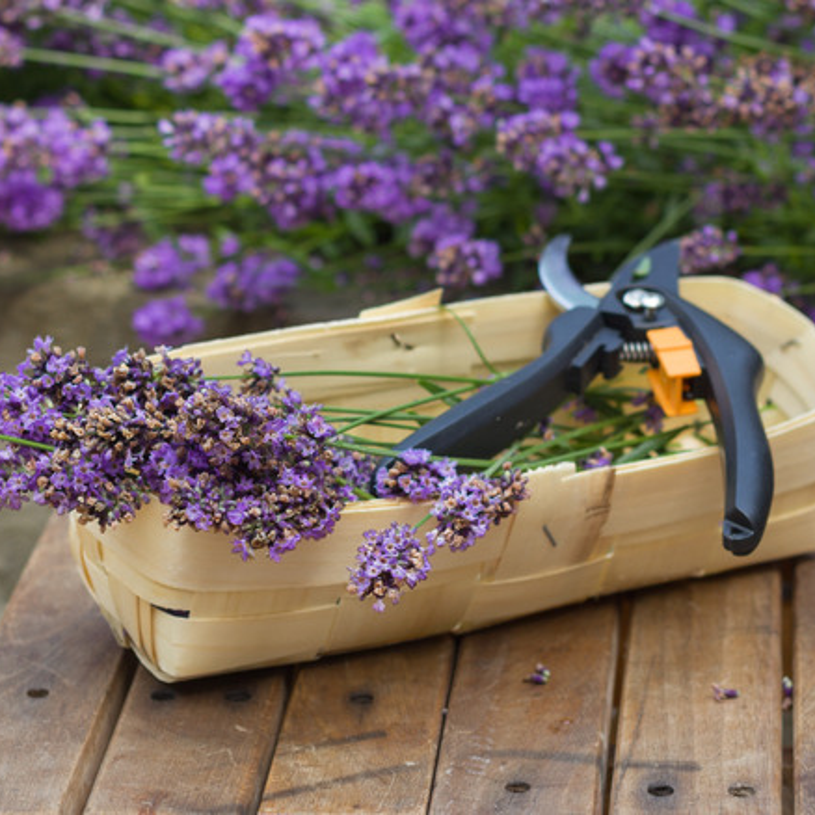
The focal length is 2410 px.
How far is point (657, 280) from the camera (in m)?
1.04
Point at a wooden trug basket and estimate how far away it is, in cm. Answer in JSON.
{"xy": [507, 562], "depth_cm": 94.0}
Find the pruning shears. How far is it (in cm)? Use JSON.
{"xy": [605, 350], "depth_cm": 99.5}
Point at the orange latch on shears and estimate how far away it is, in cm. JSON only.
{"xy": [672, 369], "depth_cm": 96.5}
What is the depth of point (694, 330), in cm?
98.0
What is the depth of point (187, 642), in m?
0.92
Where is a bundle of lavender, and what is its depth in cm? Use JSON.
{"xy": [222, 451], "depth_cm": 86.3}
